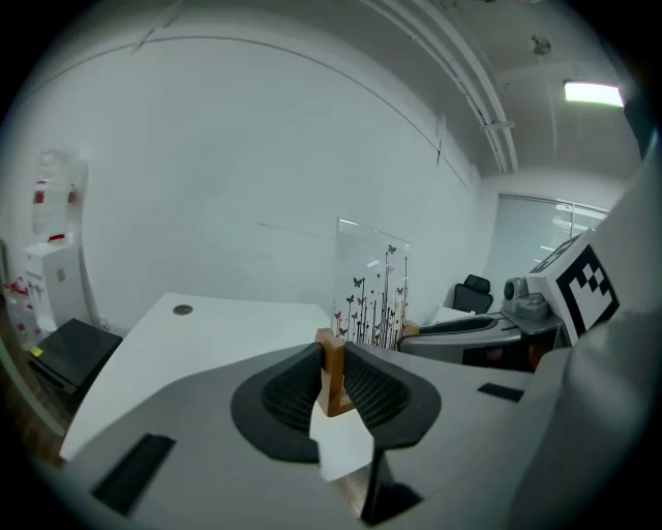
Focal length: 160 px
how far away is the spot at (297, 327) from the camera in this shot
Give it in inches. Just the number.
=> 21
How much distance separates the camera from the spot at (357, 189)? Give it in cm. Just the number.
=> 87
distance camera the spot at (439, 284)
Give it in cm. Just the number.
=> 150
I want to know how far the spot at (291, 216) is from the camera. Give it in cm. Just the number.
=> 76
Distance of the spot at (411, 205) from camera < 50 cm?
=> no
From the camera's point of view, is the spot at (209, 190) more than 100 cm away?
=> no
